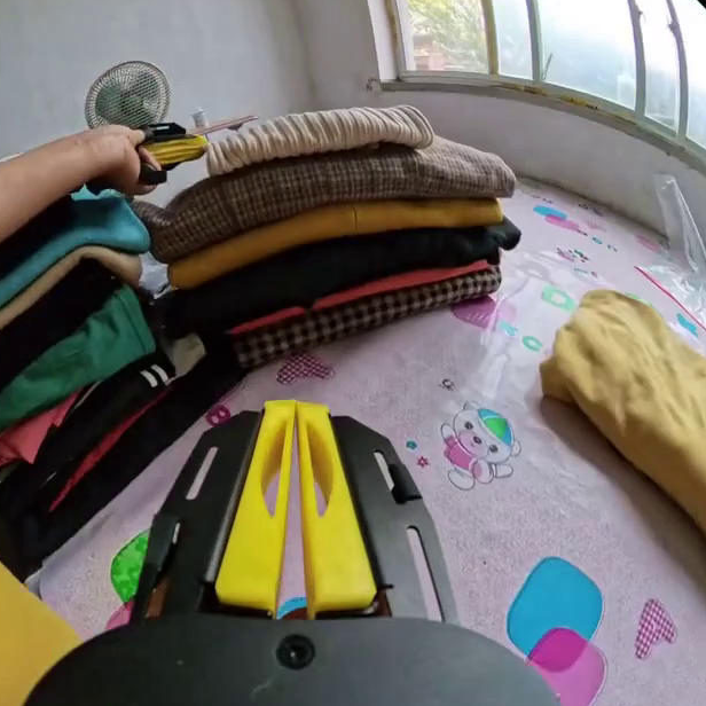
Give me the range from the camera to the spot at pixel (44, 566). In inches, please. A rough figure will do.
11 inches

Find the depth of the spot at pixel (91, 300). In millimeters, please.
367 millimeters

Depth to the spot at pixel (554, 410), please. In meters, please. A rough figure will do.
0.56 meters

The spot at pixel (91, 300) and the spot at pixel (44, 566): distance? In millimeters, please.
471 millimeters

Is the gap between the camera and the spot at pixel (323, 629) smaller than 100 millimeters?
yes

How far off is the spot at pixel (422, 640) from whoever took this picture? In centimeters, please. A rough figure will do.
4 centimeters

